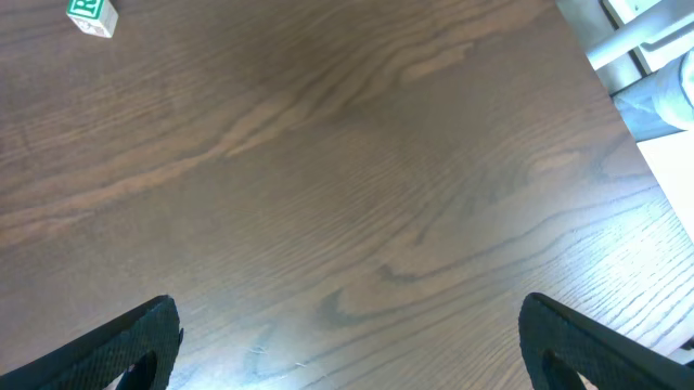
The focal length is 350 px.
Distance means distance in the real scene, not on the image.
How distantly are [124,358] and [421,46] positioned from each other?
1.488ft

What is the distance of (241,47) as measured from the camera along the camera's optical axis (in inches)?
15.78

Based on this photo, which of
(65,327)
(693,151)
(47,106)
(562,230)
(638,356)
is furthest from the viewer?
(693,151)

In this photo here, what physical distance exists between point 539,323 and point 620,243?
0.482 m

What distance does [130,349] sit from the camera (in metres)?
0.077

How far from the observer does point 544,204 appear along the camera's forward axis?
1.441ft

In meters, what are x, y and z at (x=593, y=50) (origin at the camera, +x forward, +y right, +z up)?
(0.880, 0.632, 0.362)

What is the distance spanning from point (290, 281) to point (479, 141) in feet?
0.927

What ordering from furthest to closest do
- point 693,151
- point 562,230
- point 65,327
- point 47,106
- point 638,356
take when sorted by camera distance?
point 693,151, point 562,230, point 47,106, point 65,327, point 638,356

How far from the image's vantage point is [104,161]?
356 millimetres

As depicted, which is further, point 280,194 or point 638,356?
point 280,194

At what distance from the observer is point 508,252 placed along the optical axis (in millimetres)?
419

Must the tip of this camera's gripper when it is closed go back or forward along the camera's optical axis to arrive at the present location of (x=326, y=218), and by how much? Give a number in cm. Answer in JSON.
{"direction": "forward", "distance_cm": 29.3}

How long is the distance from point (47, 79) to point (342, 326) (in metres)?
0.399

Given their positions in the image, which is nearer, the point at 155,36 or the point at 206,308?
the point at 206,308

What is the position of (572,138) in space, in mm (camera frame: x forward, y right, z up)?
(462, 302, 73)

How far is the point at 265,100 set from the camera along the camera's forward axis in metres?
0.396

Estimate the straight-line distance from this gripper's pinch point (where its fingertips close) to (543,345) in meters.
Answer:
0.049

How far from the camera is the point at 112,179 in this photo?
354 millimetres

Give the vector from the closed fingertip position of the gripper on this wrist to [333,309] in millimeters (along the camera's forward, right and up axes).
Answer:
(278, -11, -88)

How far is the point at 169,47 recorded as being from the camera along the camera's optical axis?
38.6 centimetres

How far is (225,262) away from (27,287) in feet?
0.585

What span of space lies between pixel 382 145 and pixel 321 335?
8.66 inches

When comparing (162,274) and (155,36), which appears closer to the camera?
(162,274)

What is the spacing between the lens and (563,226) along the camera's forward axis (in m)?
0.439

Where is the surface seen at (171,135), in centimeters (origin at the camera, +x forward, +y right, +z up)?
(37.2, -18.2, 6.1)

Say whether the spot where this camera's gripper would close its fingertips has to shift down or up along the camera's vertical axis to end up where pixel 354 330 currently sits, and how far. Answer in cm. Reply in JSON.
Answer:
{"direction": "down", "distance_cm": 11.1}
